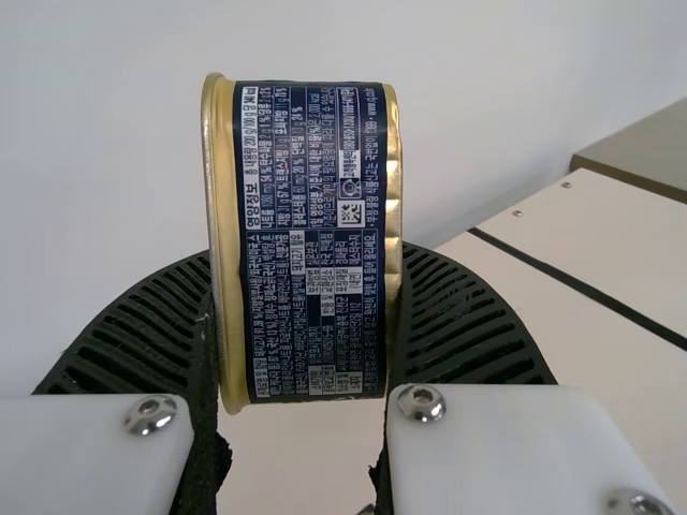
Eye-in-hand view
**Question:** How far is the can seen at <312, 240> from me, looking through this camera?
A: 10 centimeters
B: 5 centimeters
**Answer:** A

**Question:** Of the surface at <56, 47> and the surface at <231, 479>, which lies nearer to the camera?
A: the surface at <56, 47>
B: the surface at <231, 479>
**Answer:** A

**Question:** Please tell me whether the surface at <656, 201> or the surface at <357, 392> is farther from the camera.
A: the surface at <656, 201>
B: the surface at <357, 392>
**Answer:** A

